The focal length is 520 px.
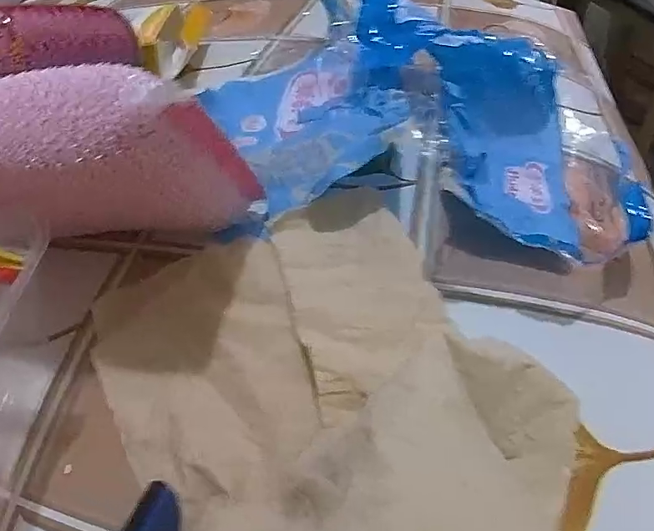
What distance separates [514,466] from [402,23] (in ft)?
0.62

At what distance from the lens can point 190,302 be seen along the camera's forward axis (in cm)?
16.3

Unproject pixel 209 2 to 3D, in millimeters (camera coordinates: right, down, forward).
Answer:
(-94, -223, 382)

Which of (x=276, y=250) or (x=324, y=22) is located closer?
(x=276, y=250)

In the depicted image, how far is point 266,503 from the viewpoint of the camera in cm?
11.5

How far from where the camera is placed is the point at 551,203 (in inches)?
7.08

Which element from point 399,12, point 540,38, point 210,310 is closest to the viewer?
point 210,310

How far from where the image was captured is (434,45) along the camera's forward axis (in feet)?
0.68

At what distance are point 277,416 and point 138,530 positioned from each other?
55 mm

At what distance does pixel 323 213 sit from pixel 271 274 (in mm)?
33

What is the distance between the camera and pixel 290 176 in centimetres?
19.2

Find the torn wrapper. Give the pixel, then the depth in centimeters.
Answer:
(458, 93), 20.8 centimeters

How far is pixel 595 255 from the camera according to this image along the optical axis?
171 millimetres

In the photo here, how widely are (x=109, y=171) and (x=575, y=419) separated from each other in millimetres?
140

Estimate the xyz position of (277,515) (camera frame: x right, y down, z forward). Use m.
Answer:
(-0.012, 0.059, 0.112)

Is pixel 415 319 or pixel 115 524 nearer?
pixel 115 524

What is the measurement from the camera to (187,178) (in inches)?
5.19

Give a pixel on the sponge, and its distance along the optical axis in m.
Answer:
[65,160], 0.109 m

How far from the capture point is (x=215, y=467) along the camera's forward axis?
0.405ft
